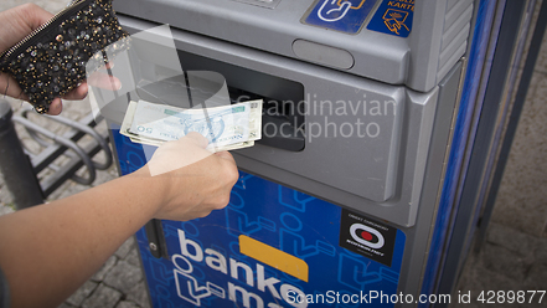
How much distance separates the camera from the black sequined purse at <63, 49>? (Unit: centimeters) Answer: about 71.0 centimeters
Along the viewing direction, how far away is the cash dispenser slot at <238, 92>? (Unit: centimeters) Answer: about 73.8 centimeters
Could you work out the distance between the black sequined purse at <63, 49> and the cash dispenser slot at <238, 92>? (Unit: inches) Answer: about 7.2 inches
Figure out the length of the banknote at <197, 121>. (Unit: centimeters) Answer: about 14.5 centimeters
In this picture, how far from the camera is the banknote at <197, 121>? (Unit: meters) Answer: about 0.745 meters
